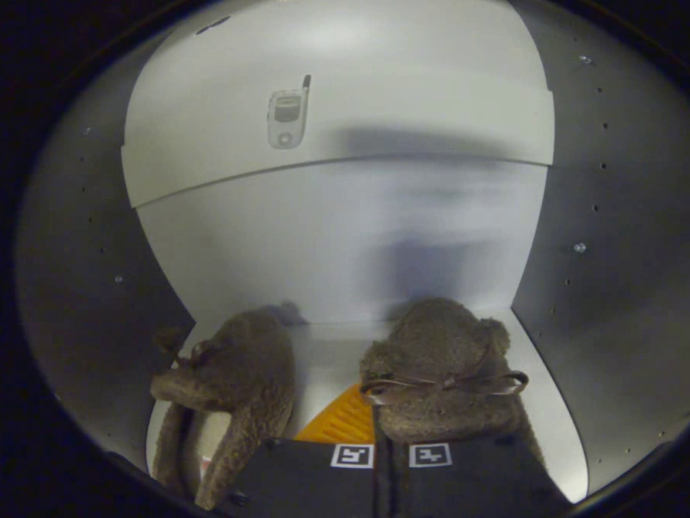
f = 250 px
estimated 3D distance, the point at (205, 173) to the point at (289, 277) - 12 centimeters
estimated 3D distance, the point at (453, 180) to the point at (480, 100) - 7 centimeters
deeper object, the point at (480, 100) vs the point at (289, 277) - the point at (289, 277)
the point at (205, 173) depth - 15 centimeters
